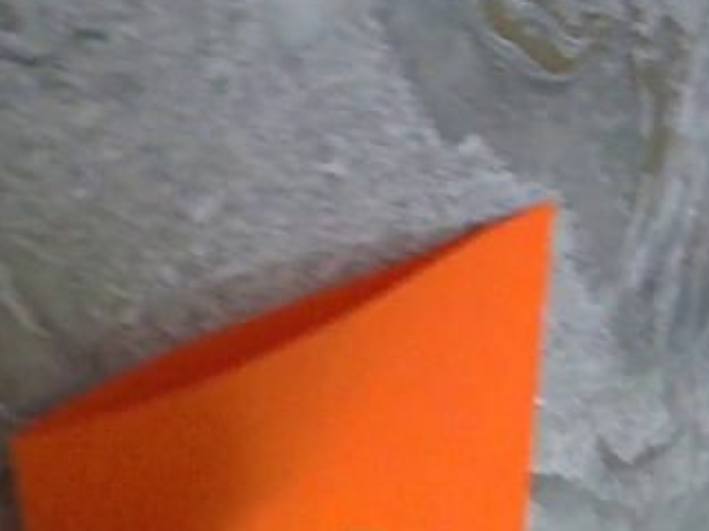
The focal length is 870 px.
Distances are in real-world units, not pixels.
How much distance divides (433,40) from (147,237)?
0.159 feet

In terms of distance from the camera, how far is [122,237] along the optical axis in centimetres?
8.7

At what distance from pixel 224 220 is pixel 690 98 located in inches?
4.55

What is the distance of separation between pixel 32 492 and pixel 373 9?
6.7 cm

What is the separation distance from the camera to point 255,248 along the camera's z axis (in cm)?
10.1

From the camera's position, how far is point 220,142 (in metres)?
0.093

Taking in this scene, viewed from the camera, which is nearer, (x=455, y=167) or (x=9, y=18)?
(x=9, y=18)

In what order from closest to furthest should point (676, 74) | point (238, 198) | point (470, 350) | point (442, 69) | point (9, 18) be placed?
point (9, 18)
point (238, 198)
point (442, 69)
point (470, 350)
point (676, 74)

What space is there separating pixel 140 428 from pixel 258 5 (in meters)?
0.047

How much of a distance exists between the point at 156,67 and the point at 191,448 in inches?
1.71

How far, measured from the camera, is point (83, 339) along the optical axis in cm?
8.7

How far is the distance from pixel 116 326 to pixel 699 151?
139 mm

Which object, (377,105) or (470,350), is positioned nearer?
(377,105)

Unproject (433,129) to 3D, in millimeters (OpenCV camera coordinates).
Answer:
(11, -19, 120)

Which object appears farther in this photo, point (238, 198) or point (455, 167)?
point (455, 167)

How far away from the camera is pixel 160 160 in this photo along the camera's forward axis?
88 mm

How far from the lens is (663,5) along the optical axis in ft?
0.517

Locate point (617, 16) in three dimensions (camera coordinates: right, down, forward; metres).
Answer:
(0.043, -0.041, 0.147)

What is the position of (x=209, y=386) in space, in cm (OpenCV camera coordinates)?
(-1.7, 1.4, 9.9)

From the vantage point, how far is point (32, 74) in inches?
2.98

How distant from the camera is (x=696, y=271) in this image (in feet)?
0.660

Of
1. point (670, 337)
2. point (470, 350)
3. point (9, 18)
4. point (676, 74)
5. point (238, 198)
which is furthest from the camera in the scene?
point (670, 337)

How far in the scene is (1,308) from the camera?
0.079 m
